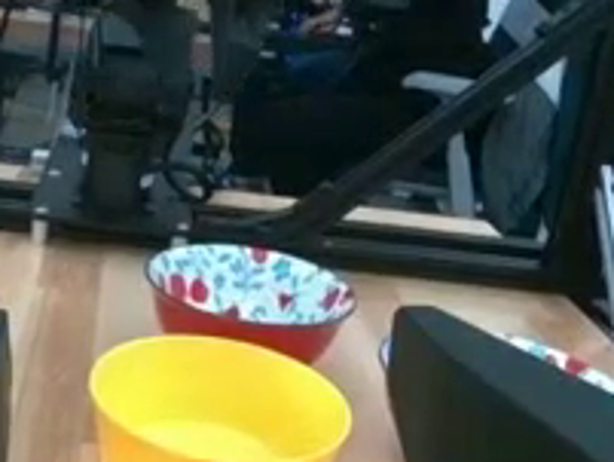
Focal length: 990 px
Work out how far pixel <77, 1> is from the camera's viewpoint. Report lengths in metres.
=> 0.617 metres.
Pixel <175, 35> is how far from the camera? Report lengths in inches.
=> 26.1 inches.
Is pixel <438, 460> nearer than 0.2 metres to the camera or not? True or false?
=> True.
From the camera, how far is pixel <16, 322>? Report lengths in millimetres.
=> 596 millimetres.
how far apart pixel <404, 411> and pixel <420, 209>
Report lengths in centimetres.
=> 85.4 centimetres.
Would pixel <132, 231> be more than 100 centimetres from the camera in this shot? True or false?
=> False.
